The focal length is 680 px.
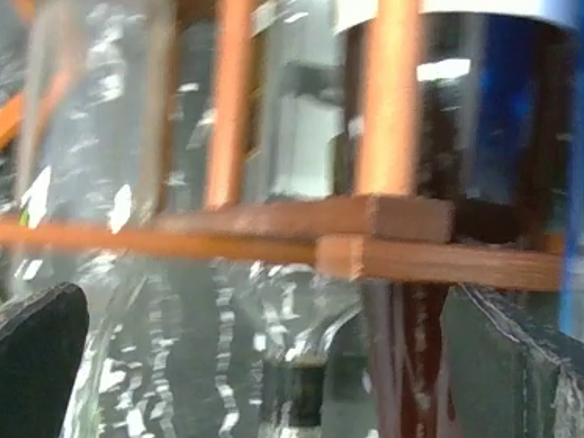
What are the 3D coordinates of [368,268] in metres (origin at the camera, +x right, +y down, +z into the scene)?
(0.016, 0.011, 0.146)

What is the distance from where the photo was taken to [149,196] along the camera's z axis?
0.257 m

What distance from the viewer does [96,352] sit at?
0.443 meters

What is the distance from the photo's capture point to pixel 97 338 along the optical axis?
0.443 m

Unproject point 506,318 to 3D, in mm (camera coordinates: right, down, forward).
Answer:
(37, 17, 116)

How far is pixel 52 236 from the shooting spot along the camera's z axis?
0.655ft

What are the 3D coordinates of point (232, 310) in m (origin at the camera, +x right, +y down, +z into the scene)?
(-0.036, 0.055, 0.409)

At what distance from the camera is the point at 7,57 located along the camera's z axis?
0.487m

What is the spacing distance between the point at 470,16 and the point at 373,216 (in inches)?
2.33

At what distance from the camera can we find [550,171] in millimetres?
180

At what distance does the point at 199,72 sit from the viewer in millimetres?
428

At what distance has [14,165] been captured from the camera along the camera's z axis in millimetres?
480

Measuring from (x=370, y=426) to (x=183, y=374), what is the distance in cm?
12.0

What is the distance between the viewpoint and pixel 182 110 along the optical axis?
0.431m

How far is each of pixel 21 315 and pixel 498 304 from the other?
8.6cm

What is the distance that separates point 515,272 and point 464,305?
37 mm

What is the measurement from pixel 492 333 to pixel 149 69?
0.641ft
